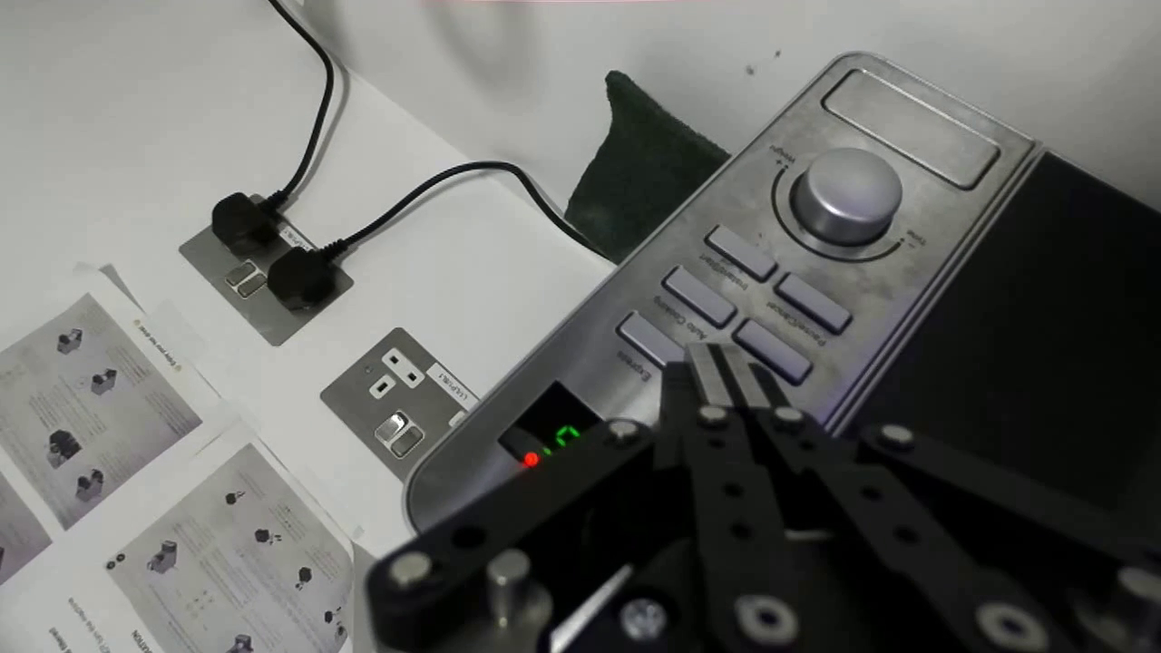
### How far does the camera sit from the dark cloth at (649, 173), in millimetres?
Around 391 millimetres.

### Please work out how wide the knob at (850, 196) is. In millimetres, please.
I'd say 31 millimetres.

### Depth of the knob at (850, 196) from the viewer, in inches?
I'd estimate 7.7 inches.

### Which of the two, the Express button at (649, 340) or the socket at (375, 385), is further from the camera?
Probably the socket.

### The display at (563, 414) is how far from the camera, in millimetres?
That's 175 millimetres.

